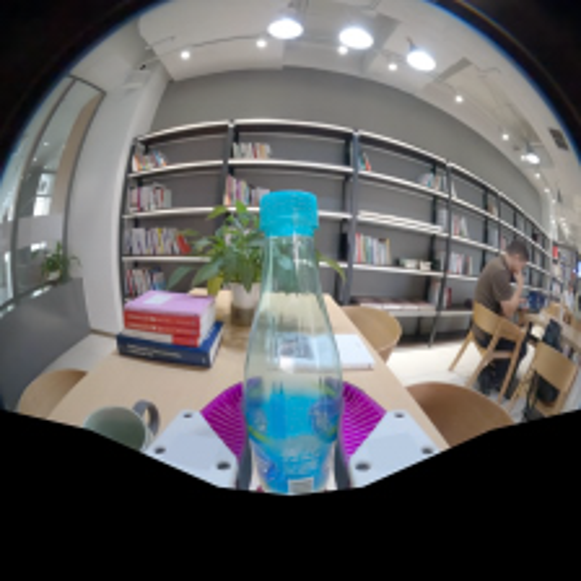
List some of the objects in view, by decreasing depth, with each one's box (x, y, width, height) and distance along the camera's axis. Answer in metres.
- bookshelf: [119, 119, 433, 223], 1.939 m
- red book: [176, 233, 16, 21], 1.887 m
- wooden chair: [342, 306, 60, 55], 0.894 m
- white notebook: [335, 335, 39, 33], 0.519 m
- blue book: [117, 322, 106, 46], 0.417 m

